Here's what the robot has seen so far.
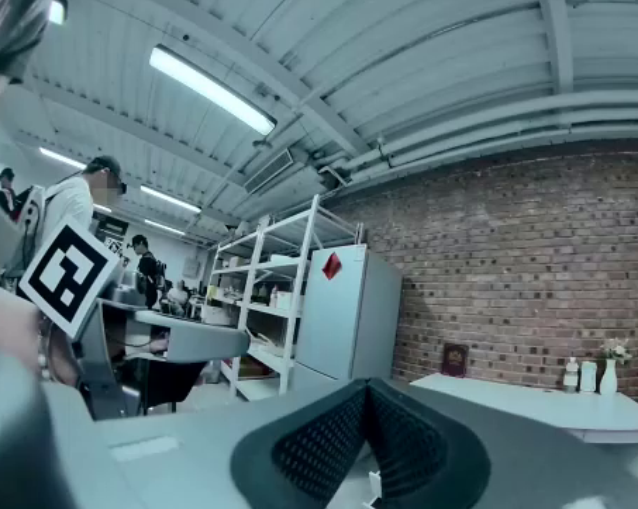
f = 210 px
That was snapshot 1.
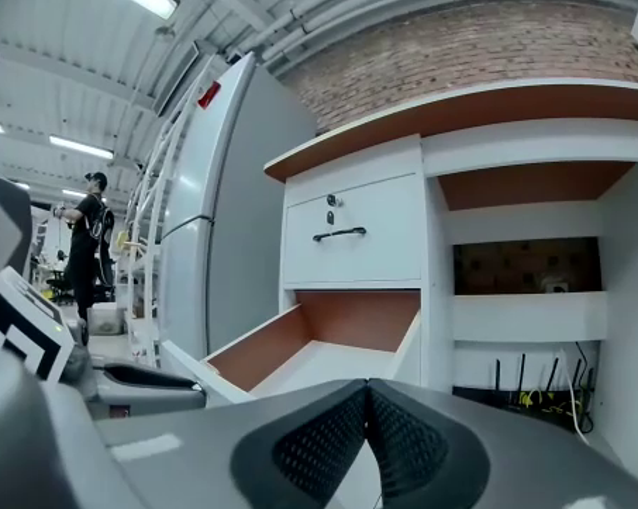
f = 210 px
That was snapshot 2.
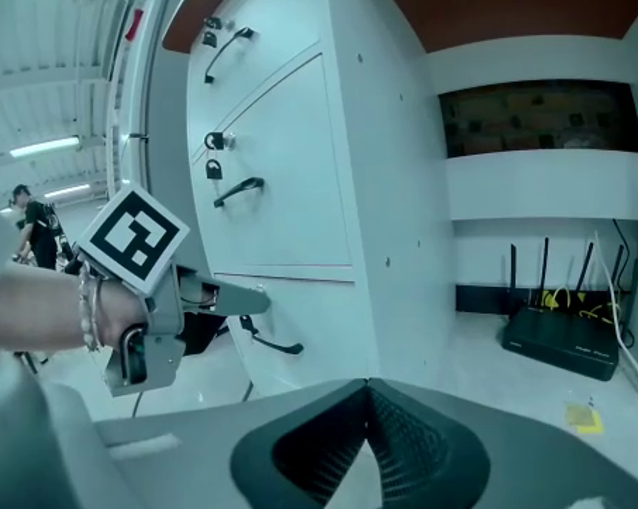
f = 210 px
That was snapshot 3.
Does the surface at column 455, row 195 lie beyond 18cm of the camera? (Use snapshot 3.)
Yes
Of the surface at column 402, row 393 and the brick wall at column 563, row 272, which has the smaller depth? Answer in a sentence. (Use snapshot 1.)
The nearer one is the surface at column 402, row 393.
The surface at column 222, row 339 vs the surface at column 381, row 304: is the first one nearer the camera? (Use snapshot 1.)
Yes
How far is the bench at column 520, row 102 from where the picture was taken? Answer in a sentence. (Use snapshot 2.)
Its depth is about 18.9cm.
